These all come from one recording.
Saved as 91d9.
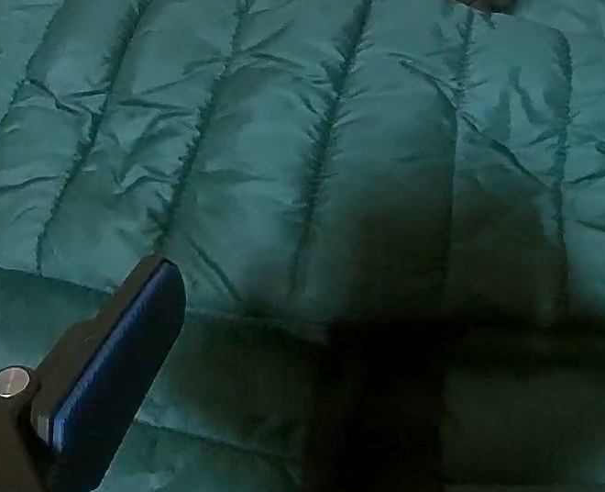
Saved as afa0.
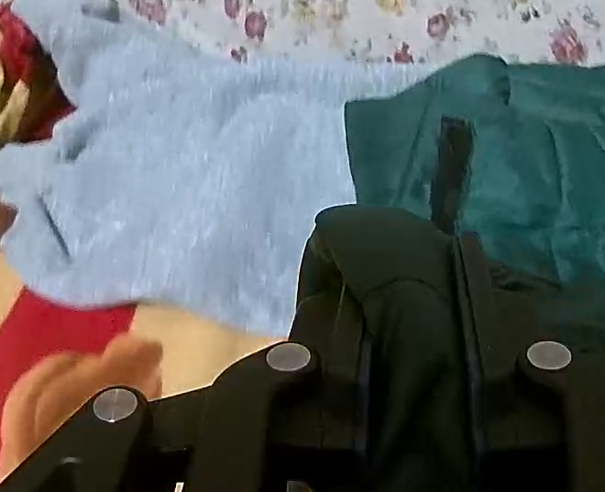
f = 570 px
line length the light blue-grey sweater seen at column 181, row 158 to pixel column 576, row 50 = 290 mm
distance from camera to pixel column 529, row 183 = 256 mm
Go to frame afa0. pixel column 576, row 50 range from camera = 355 mm
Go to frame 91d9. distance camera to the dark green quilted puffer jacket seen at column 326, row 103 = 213 mm
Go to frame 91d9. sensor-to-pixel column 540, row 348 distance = 195 mm
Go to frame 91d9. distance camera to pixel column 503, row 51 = 220 mm
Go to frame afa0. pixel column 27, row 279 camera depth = 326 mm
